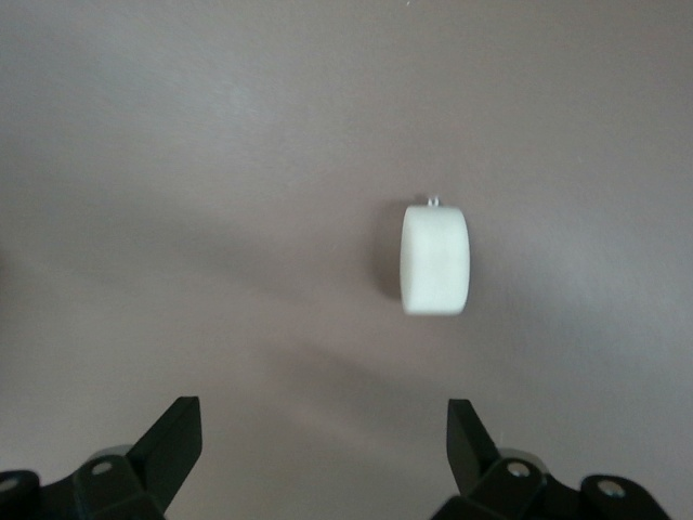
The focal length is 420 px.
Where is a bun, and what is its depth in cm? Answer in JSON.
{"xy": [435, 260], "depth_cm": 23.3}
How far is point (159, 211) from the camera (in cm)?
26.0
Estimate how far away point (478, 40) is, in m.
0.244
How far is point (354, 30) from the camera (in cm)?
24.3
